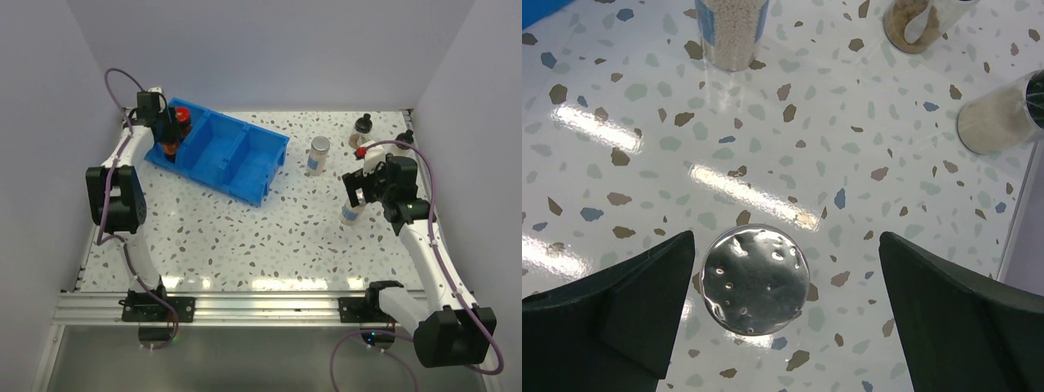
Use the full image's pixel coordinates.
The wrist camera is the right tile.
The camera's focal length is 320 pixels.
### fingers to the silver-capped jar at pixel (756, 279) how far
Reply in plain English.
Close to 3.1 centimeters.

